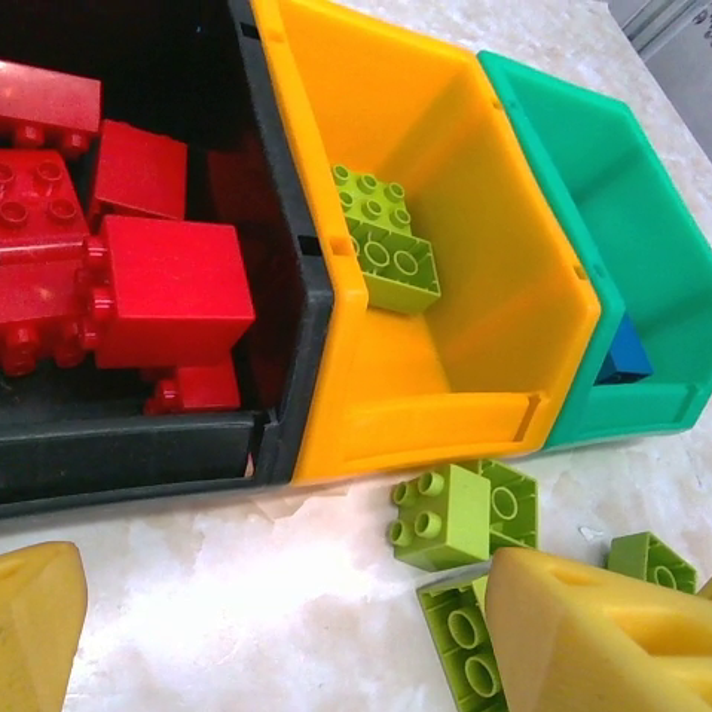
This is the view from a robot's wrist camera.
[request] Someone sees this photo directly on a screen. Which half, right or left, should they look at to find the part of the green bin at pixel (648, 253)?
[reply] right
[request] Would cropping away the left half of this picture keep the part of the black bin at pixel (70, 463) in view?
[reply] no
